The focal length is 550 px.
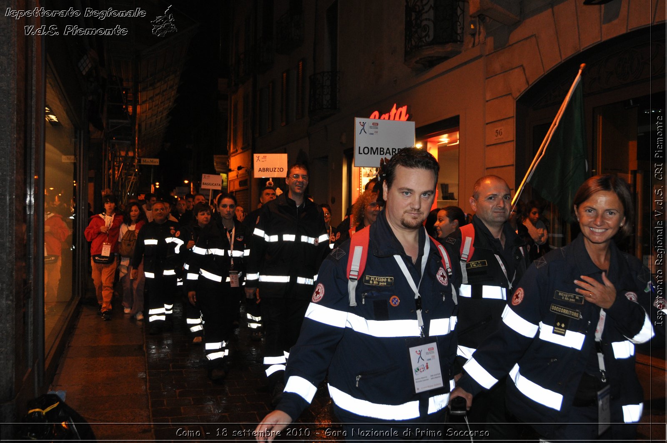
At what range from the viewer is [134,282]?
1077 centimetres

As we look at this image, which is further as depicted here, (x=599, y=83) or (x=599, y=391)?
(x=599, y=83)

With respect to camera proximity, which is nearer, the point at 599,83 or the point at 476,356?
the point at 476,356

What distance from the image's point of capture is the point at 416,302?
111 inches

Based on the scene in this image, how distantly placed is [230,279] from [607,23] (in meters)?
6.44

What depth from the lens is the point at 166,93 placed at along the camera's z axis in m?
29.6

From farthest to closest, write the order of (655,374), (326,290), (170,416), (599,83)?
(599,83), (655,374), (170,416), (326,290)

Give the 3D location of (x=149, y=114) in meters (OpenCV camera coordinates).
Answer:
(-11.23, -6.55, 33.88)

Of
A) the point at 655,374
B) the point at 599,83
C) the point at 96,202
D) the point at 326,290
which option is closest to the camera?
the point at 326,290

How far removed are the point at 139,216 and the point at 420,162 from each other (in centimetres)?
970

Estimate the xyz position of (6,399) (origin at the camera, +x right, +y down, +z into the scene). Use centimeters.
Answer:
(-259, 141, 438)

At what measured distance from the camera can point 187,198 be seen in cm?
1911

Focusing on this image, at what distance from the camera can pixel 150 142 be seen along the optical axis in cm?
5188

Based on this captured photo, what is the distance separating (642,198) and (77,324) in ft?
31.6

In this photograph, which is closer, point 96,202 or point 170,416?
point 170,416

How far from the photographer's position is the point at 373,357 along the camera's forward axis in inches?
109

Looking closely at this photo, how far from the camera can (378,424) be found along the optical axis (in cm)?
273

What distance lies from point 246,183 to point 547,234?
79.4 feet

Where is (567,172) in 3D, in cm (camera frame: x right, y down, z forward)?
(239, -50, 565)

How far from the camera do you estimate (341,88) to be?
18781 millimetres

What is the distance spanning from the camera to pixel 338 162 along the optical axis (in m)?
18.7

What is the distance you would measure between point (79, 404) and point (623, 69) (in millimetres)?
8272

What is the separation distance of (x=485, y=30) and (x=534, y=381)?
30.4ft
